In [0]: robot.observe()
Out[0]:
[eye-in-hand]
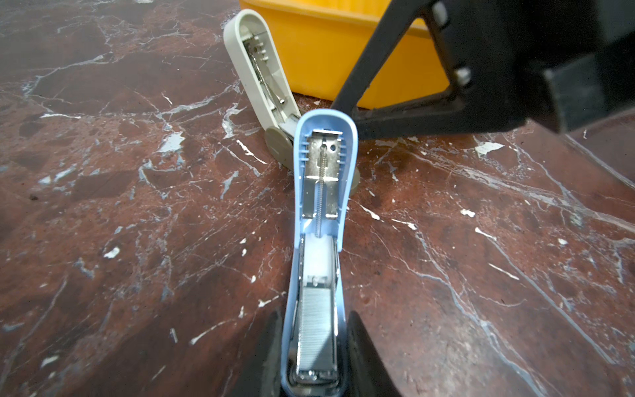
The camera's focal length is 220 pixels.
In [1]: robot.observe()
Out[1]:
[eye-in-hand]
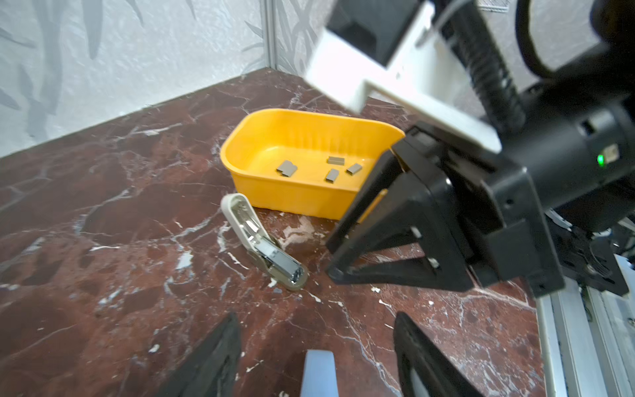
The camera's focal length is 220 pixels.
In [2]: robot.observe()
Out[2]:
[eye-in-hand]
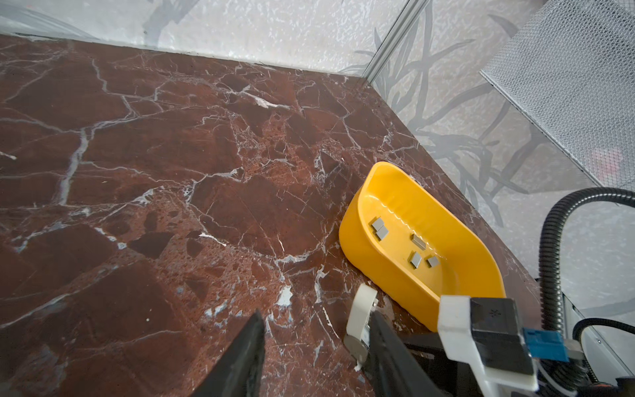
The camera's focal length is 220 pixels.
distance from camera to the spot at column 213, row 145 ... 28.5 cm
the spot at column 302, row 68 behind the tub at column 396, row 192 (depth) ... 20.3 cm
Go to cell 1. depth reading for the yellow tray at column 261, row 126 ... 35.4 cm
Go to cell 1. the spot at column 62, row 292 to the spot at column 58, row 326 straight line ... 3.2 cm
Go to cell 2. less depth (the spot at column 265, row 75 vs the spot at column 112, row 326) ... The spot at column 112, row 326
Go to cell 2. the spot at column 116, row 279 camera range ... 17.4 cm
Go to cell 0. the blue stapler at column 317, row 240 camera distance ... 10.5 cm
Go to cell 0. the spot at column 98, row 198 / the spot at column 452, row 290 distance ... 20.4 cm
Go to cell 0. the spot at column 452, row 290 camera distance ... 11.5 cm
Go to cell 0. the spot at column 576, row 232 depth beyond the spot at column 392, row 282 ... 2.5 cm
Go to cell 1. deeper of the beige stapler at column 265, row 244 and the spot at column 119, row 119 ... The spot at column 119, row 119
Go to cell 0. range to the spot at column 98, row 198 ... 13.0 cm
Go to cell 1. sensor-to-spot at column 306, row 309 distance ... 21.4 cm
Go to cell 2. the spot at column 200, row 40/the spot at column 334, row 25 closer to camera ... The spot at column 200, row 40
